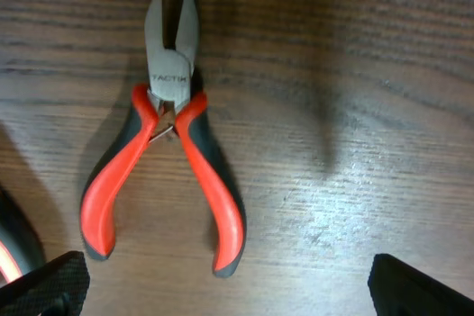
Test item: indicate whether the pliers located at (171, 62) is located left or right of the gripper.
Left.
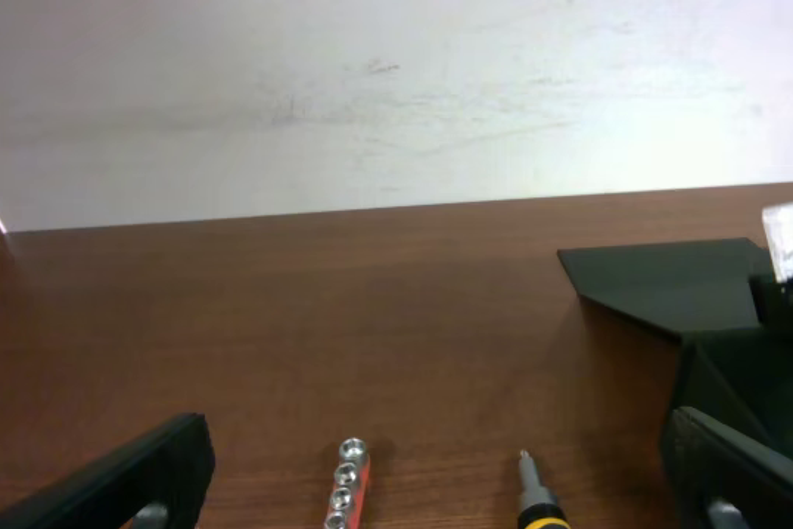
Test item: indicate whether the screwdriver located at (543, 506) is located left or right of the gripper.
Right.
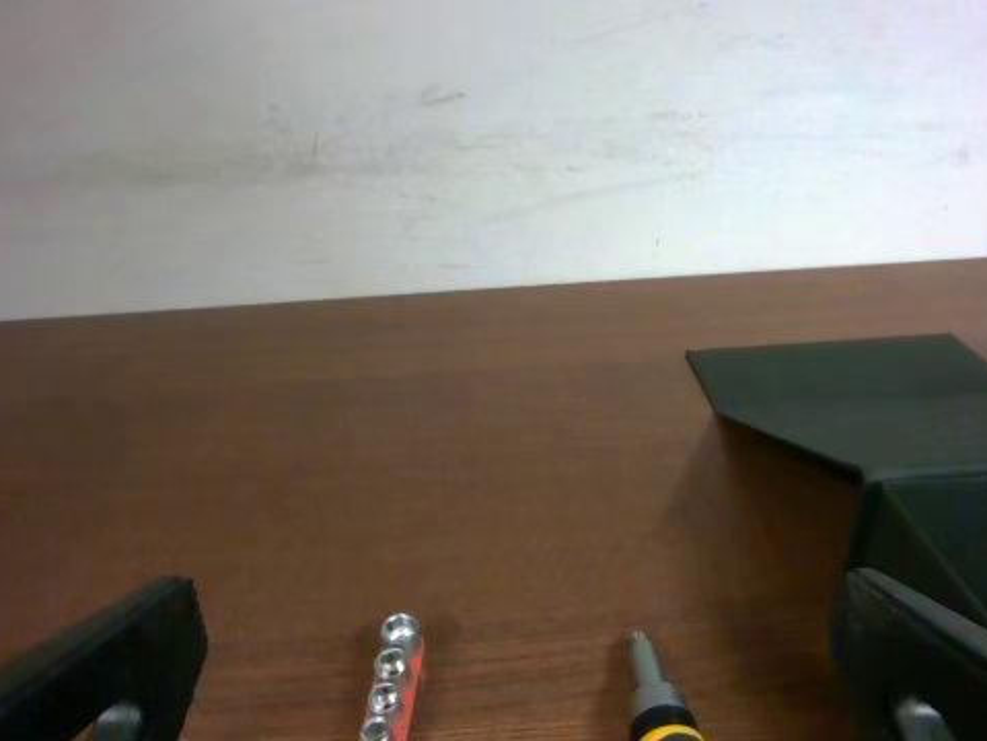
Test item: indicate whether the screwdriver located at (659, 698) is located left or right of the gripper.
Right.
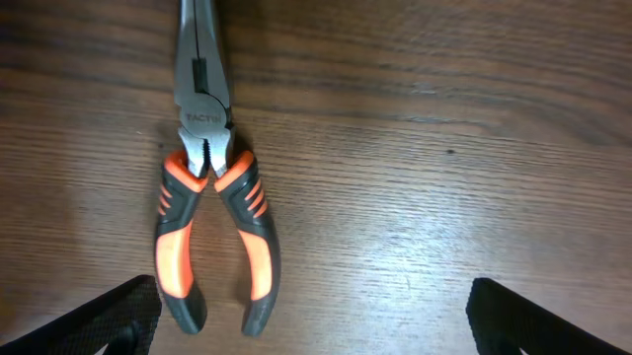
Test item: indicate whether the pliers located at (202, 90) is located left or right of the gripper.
Left.
